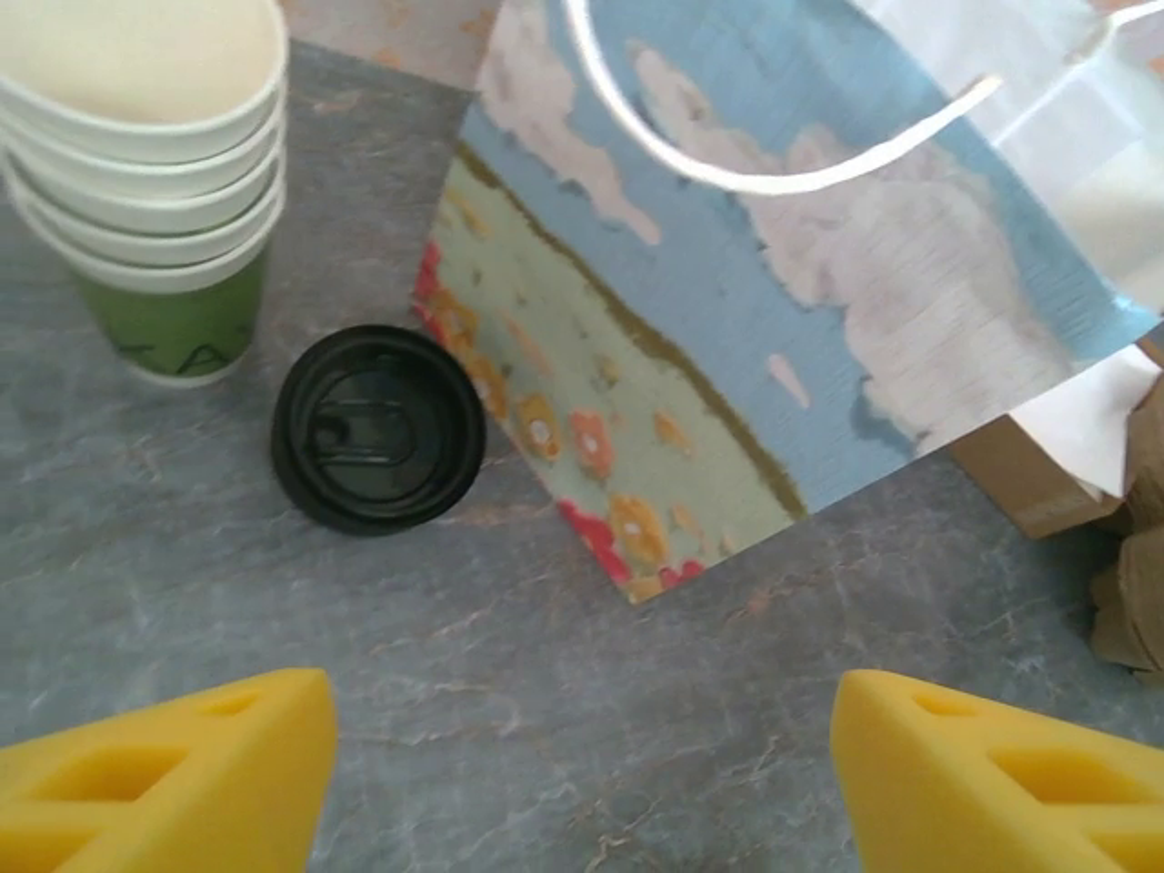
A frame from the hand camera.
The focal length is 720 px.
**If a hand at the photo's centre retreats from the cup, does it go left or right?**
right

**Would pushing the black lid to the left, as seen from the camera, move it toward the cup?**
yes

